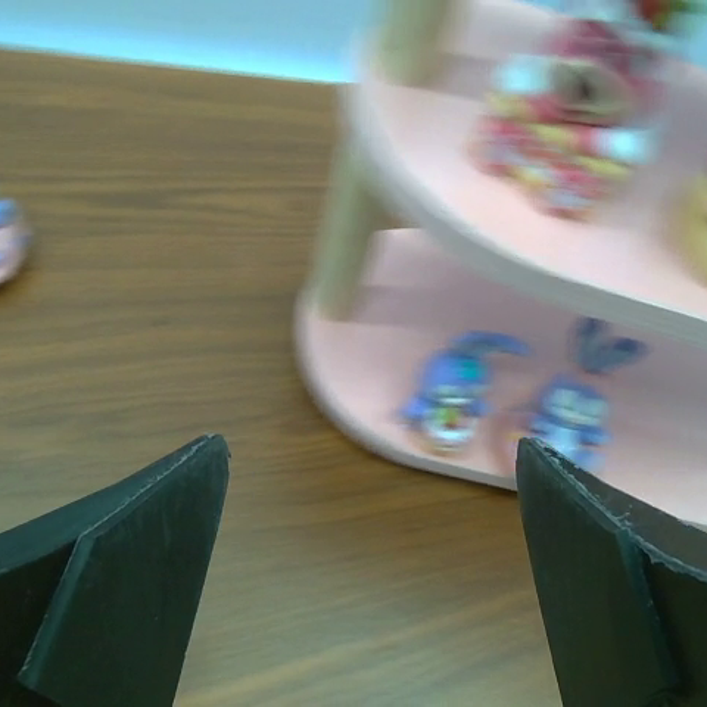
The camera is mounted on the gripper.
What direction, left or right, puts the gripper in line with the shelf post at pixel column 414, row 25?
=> right
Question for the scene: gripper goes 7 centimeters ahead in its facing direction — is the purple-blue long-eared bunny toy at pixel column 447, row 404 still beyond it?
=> yes
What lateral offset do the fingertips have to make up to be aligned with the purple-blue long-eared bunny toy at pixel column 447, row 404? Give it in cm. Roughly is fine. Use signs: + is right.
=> 3
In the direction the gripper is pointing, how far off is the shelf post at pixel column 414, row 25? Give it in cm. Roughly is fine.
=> 14
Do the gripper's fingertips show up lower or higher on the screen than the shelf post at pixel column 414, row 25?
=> lower
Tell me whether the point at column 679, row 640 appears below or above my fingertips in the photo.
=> below
